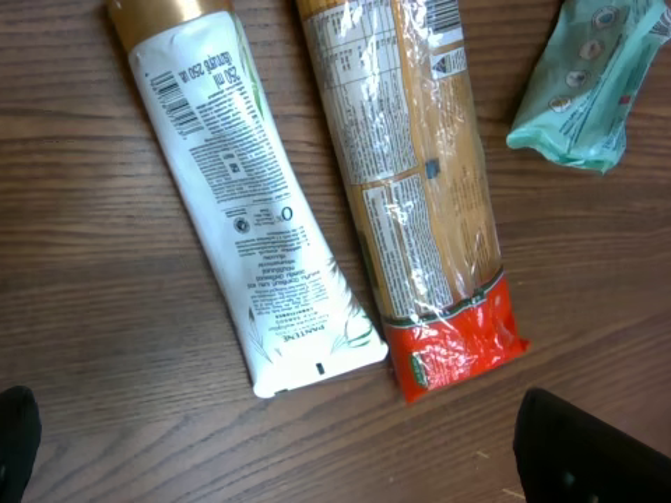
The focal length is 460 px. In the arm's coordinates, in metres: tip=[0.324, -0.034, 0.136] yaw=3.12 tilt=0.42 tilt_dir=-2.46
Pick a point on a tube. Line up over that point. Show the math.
Tube: pixel (306, 334)
Where the gripper would land: (174, 267)
Offset right in the image ≈ 0.060 m
Offset up in the image ≈ -0.030 m
Image right, in the arm's axes = (cos(yaw), sin(yaw)) = (cos(3.12), sin(3.12)) = (-1.000, 0.022)
Image up, in the arm's axes = (-sin(yaw), cos(yaw)) = (-0.022, -1.000)
Move = offset right × image right + offset up × image up = 0.060 × (-1.000, 0.022) + (-0.030) × (-0.022, -1.000) = (-0.059, 0.031) m
Goal = tip + move = (0.324, -0.034) + (-0.059, 0.031) = (0.265, -0.003) m
Length of the move = √((-0.059)² + 0.031²) = 0.067 m
Lined up to begin with (within 0.02 m)? 0.067 ≥ 0.02, so no
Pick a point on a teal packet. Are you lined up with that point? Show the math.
Teal packet: pixel (611, 32)
Where the gripper would land: (174, 267)
Offset right in the image ≈ 0.247 m
Offset up in the image ≈ 0.130 m
Image right, in the arm's axes = (cos(yaw), sin(yaw)) = (cos(3.12), sin(3.12)) = (-1.000, 0.022)
Image up, in the arm's axes = (-sin(yaw), cos(yaw)) = (-0.022, -1.000)
Move = offset right × image right + offset up × image up = 0.247 × (-1.000, 0.022) + 0.130 × (-0.022, -1.000) = (-0.250, -0.125) m
Goal = tip + move = (0.324, -0.034) + (-0.250, -0.125) = (0.074, -0.159) m
Length of the move = √((-0.250)² + (-0.125)²) = 0.280 m
Lined up (within 0.02 m)? 0.280 ≥ 0.02, so no
